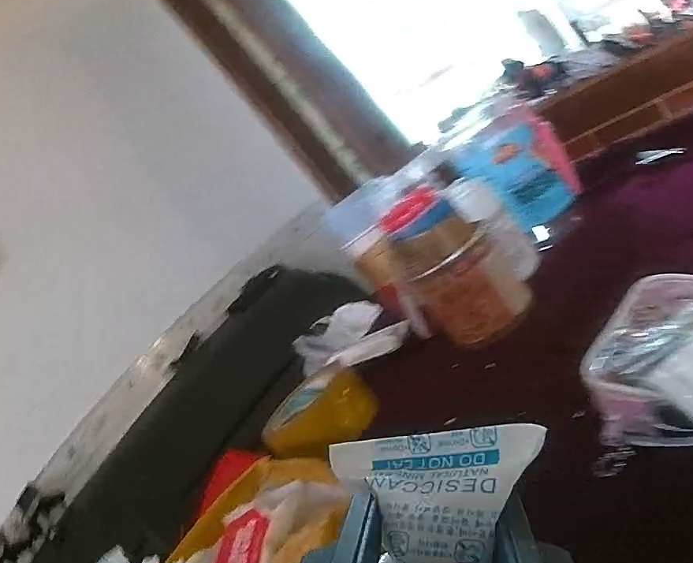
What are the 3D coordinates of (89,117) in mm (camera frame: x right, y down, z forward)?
(-951, -633, 1533)

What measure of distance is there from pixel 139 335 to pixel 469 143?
131.7cm

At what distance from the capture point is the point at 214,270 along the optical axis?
5.497 feet

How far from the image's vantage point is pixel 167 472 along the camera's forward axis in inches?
47.12

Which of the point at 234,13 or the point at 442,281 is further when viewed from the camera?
the point at 234,13

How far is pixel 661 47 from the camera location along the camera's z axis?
83.7 centimetres

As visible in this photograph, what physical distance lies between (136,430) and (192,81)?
127.3cm

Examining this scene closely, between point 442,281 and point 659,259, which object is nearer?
point 659,259

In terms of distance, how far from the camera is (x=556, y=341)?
0.32 metres

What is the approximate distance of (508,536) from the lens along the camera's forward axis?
0.287 feet

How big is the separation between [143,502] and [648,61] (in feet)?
5.43

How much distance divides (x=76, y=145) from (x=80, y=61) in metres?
0.38

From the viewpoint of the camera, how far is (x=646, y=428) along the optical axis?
0.16 meters

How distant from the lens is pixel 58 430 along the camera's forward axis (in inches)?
49.69

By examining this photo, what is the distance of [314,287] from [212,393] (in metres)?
0.50

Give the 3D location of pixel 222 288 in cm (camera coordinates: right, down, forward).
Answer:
(-43.7, 1.5, 168.2)

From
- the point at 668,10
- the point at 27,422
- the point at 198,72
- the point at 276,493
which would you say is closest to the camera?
the point at 276,493

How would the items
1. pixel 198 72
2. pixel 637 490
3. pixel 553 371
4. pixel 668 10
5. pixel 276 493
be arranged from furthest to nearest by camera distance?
pixel 198 72, pixel 668 10, pixel 276 493, pixel 553 371, pixel 637 490

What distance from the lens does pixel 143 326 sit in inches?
59.30

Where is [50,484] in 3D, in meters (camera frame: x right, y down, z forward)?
(-0.933, 0.541, 1.185)

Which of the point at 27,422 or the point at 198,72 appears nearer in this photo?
the point at 27,422

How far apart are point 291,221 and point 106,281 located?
730mm

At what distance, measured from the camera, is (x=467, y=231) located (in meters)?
0.38
